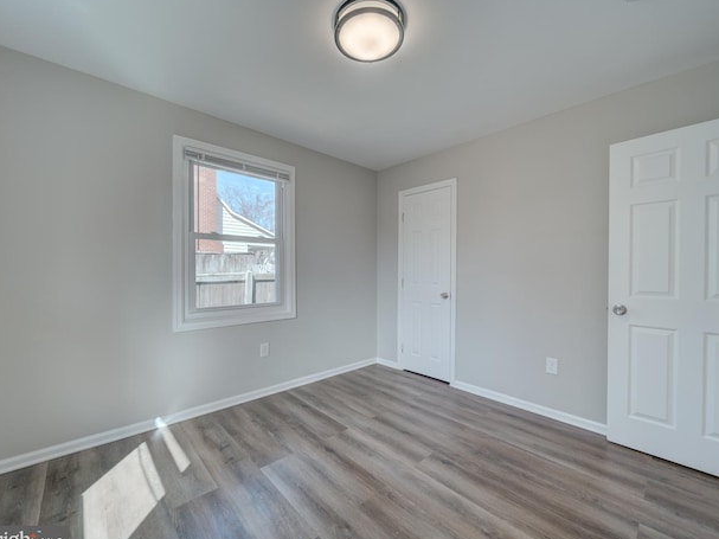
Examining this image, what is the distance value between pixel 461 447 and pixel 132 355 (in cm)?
242

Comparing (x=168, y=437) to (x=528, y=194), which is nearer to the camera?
(x=168, y=437)

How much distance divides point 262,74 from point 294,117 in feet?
1.91

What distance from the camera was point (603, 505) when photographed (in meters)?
1.57

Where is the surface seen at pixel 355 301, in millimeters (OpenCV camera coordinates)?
(-50, 392, 3710)

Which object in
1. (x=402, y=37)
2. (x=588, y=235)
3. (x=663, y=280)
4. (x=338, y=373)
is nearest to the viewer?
(x=402, y=37)

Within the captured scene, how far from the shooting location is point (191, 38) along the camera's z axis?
5.63 feet

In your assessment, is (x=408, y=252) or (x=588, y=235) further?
(x=408, y=252)

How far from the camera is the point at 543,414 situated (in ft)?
8.33

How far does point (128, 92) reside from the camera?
2180 mm

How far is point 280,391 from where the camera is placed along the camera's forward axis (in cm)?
297

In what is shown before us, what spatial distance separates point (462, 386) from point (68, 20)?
3877 millimetres

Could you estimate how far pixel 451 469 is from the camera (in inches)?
72.3

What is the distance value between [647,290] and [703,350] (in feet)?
1.36

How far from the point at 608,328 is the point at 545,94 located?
176cm

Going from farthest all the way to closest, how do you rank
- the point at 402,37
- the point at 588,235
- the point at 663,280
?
1. the point at 588,235
2. the point at 663,280
3. the point at 402,37

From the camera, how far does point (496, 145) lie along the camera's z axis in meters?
2.85

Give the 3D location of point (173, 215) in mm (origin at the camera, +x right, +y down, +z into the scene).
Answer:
(-1453, -423, 2356)

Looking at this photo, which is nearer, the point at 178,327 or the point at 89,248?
the point at 89,248

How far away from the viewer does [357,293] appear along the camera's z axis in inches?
147

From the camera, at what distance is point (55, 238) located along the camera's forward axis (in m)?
1.92

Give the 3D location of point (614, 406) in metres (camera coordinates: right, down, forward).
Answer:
(1.76, 0.95, 2.13)

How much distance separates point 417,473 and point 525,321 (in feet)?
5.22
